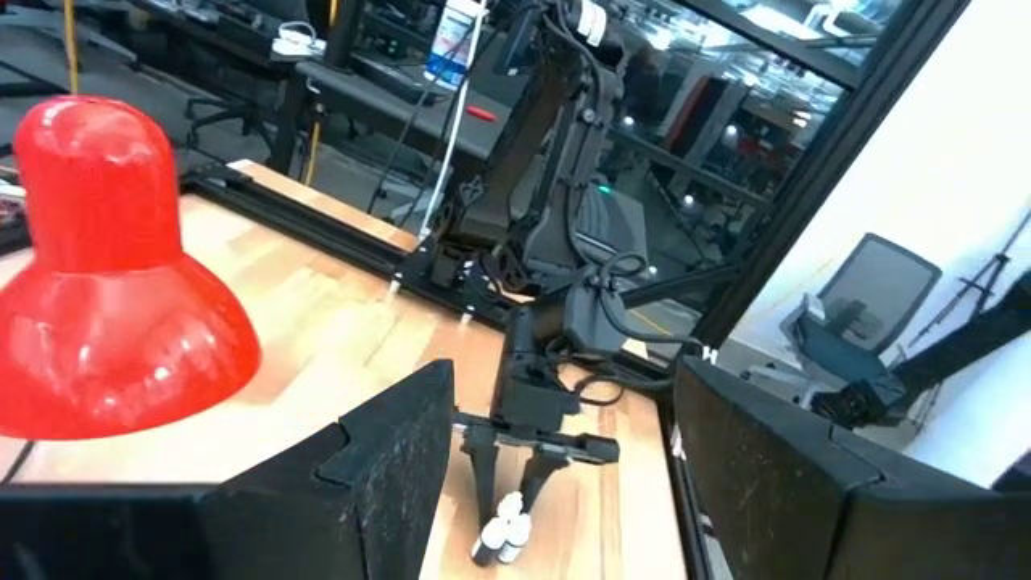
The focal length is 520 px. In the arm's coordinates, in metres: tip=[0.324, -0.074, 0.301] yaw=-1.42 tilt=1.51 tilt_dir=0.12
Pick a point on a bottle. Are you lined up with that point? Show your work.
Bottle: pixel (517, 537)
Where the gripper would land if it went straight down: below the image
Offset right in the image ≈ 0.112 m
Offset up in the image ≈ 0.212 m
Image right, in the arm's axes = (cos(yaw), sin(yaw)) = (cos(-1.42), sin(-1.42)) = (0.150, -0.989)
Image up, in the arm's axes = (-sin(yaw), cos(yaw)) = (0.989, 0.150)
Move = offset right × image right + offset up × image up = 0.112 × (0.150, -0.989) + 0.212 × (0.989, 0.150) = (0.226, -0.079) m
Goal = tip + move = (0.324, -0.074) + (0.226, -0.079) = (0.550, -0.153) m
Length of the move = √(0.226² + (-0.079)²) = 0.239 m
Lined up (within 0.02 m)? 0.239 ≥ 0.02, so no
